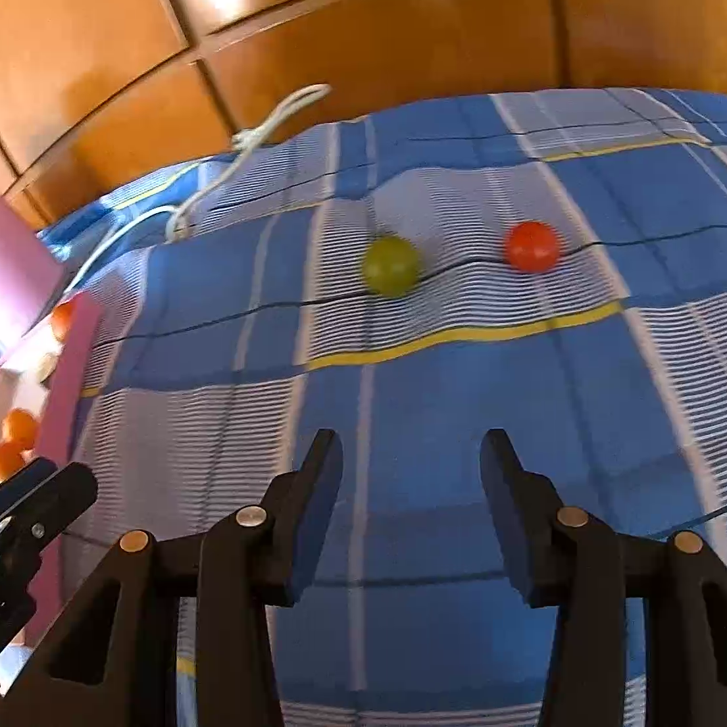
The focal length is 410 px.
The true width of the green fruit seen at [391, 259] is 1.2 in.
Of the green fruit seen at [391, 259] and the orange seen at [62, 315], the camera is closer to the green fruit.
